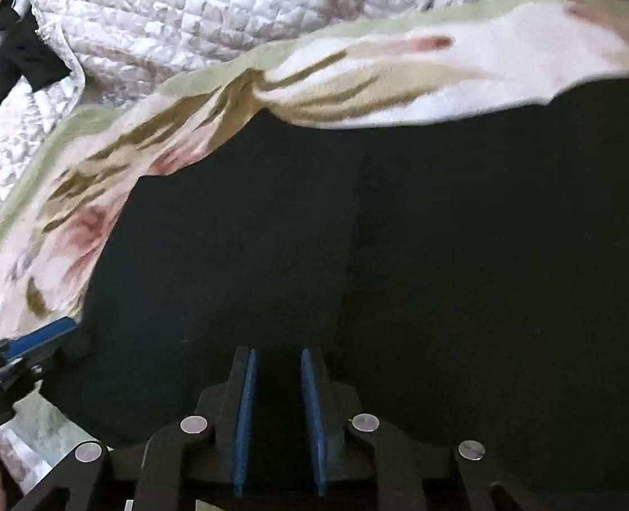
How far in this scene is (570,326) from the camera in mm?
94

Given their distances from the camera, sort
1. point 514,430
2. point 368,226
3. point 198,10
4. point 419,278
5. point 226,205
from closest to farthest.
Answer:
1. point 514,430
2. point 419,278
3. point 368,226
4. point 226,205
5. point 198,10

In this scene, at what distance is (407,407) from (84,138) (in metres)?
0.58

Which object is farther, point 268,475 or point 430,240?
point 430,240

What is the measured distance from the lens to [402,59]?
0.754 feet

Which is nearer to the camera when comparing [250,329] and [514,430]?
[514,430]

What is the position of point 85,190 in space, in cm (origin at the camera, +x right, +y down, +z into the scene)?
(-27.2, -8.2, 34.4)

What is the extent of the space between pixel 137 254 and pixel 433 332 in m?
0.18

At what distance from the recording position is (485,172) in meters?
0.14

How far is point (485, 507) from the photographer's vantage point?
1.92 inches

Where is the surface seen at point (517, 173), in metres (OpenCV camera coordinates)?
(0.091, -0.037, 0.132)

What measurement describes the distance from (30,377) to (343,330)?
164 millimetres

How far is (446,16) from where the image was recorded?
0.28m

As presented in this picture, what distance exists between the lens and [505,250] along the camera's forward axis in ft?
0.39

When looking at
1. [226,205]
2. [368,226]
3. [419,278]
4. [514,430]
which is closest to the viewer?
[514,430]

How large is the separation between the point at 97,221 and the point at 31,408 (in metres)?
0.21

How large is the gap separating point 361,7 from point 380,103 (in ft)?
0.77

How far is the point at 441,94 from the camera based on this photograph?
19.6cm

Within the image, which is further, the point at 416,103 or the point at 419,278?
the point at 416,103

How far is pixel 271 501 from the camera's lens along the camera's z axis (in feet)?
0.32

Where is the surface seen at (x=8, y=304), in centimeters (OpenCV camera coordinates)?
(-33.2, 5.0, 26.5)

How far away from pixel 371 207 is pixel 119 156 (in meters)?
0.34

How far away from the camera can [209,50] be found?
1.396ft
